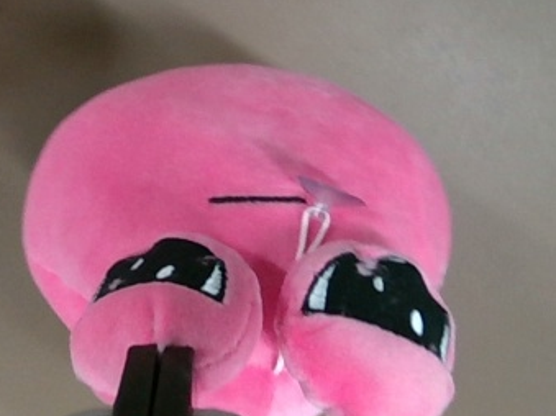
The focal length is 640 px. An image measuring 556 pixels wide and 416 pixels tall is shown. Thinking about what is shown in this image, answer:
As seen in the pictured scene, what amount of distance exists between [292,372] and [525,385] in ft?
1.422

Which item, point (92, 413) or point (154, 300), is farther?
point (154, 300)

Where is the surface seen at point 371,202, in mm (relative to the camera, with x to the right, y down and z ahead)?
(31, -2, 220)

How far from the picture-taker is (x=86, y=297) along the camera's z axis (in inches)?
8.03

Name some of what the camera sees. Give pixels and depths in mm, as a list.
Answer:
- toy (232, 166): 217 mm

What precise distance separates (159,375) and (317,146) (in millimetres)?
108

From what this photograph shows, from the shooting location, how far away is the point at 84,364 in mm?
160

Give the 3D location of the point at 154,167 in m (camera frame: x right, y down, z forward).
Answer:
(-0.042, -0.014, 0.215)

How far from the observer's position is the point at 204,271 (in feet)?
0.572

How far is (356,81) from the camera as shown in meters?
0.483

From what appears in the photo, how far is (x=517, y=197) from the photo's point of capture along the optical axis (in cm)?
50.9

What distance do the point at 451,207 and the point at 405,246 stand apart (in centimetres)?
30.7

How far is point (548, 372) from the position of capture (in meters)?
0.552

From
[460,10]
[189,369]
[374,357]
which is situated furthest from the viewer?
[460,10]

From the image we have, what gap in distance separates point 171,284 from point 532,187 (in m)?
0.405

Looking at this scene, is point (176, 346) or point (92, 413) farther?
point (176, 346)

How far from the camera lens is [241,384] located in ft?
0.610

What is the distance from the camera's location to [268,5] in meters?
0.466
